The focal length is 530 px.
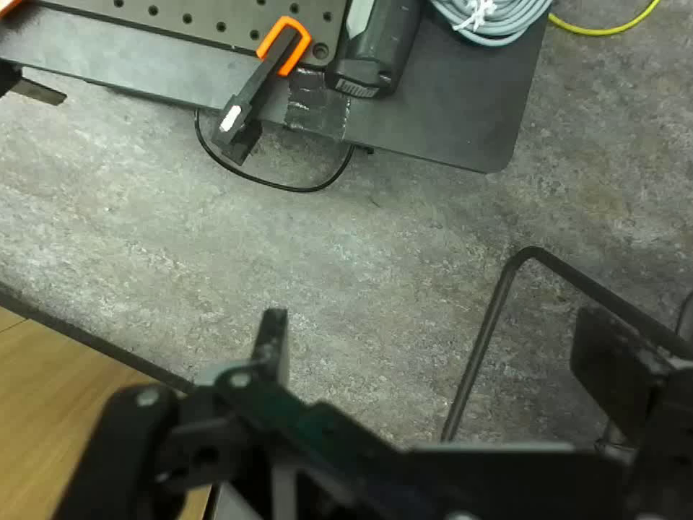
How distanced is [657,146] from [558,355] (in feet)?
1.74

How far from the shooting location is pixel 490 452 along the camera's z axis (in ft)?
0.32

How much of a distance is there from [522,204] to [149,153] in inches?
33.08

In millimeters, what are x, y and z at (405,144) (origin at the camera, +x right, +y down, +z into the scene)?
(48, -95, 440)

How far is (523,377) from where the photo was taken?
128.9cm

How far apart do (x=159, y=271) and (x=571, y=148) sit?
0.97 meters

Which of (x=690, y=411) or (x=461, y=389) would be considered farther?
(x=461, y=389)

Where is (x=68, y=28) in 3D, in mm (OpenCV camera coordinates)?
(-217, -181, 406)

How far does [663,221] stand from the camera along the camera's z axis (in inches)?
49.94

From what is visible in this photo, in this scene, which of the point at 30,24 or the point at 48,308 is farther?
the point at 48,308

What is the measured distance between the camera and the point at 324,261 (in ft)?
3.95

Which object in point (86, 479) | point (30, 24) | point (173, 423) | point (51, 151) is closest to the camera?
point (86, 479)

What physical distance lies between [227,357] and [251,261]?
0.23 meters

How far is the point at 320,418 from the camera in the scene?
0.09m

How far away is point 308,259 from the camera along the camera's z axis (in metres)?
1.20

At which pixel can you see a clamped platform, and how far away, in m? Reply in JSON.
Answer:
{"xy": [231, 22], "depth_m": 0.403}

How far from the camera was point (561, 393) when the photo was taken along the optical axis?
1.30m

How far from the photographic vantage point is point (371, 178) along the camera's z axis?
1.19 metres
